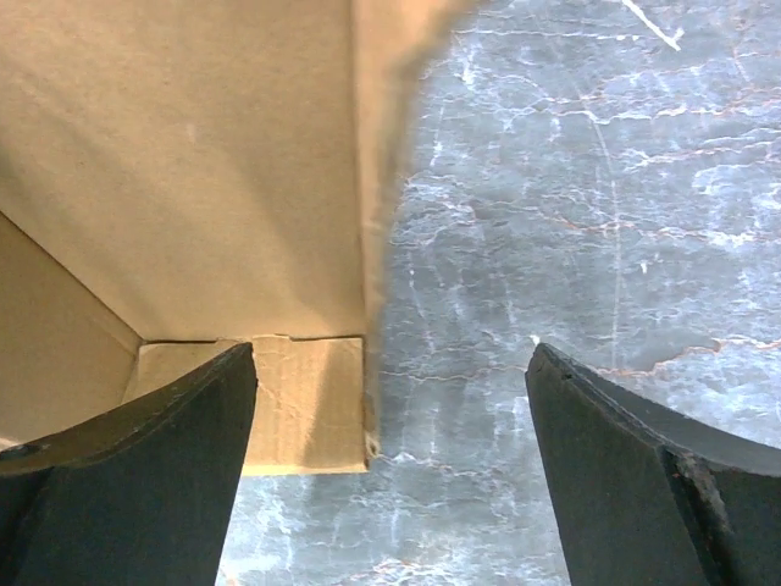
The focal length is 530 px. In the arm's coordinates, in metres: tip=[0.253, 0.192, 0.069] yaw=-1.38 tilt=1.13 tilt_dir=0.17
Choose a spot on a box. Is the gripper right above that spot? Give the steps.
Box: pixel (126, 183)
Going straight down, the gripper lands at: (387, 374)
Offset right in the picture: about -0.062 m
Offset up in the picture: about 0.035 m
Picture right, in the arm's axes = (cos(yaw), sin(yaw)) = (cos(-1.38), sin(-1.38)) = (0.190, -0.982)
Picture up, in the arm's axes = (-sin(yaw), cos(yaw)) = (0.982, 0.190)
Move = offset right * picture right + offset up * picture up = -0.062 * (0.190, -0.982) + 0.035 * (0.982, 0.190) = (0.023, 0.068) m
New position = tip + move = (0.253, 0.192) + (0.023, 0.068) = (0.276, 0.260) m
Length of the move = sqrt(0.023^2 + 0.068^2) = 0.072 m
Lined up (within 0.02 m)? 0.072 >= 0.02, so no
